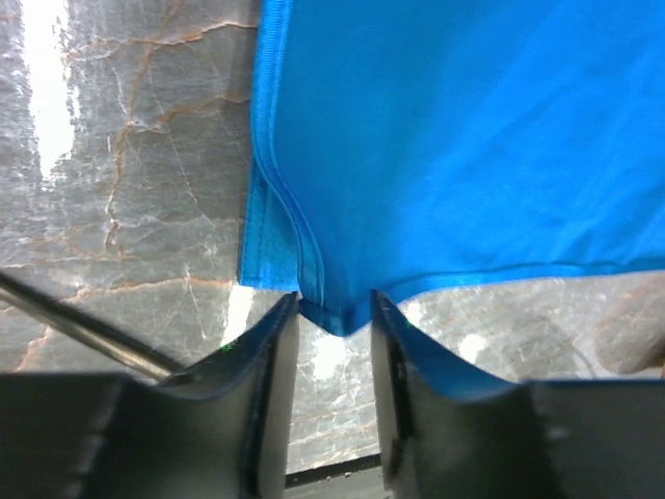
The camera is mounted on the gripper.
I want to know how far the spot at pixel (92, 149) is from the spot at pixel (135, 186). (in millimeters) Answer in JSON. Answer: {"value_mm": 16}
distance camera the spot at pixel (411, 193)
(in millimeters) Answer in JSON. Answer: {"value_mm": 169}
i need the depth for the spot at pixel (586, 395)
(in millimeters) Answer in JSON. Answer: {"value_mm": 33}
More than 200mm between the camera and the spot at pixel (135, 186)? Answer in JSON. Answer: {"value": false}
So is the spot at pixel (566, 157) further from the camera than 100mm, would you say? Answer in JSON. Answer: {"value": true}
